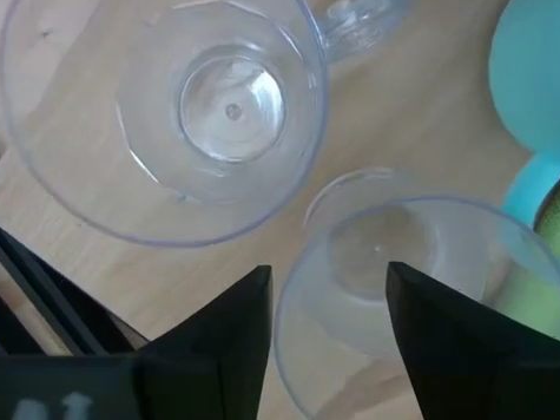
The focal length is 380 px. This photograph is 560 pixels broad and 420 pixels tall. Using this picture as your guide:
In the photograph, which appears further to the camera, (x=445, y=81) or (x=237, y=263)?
(x=237, y=263)

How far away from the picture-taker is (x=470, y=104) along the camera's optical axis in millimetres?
159

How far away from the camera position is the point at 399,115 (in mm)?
163

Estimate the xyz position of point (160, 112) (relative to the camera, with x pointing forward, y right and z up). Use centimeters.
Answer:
(17.2, -5.3, 4.3)

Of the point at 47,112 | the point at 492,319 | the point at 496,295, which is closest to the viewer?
the point at 492,319

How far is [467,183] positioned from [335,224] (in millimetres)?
61

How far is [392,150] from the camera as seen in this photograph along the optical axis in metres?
0.166

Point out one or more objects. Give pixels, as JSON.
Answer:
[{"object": "clear drinking glass", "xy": [348, 307]}]

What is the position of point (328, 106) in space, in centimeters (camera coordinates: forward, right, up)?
(16.5, 2.1, 4.5)

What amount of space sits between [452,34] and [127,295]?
0.190 m

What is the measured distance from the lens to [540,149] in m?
0.134

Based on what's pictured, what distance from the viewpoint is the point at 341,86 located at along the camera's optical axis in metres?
0.163

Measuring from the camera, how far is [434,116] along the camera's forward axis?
0.161 meters

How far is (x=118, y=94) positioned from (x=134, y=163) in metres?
0.031

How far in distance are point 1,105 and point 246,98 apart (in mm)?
156

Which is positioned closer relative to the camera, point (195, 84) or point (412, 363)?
point (412, 363)

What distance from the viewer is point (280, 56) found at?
162 millimetres

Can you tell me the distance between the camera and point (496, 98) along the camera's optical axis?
0.146m
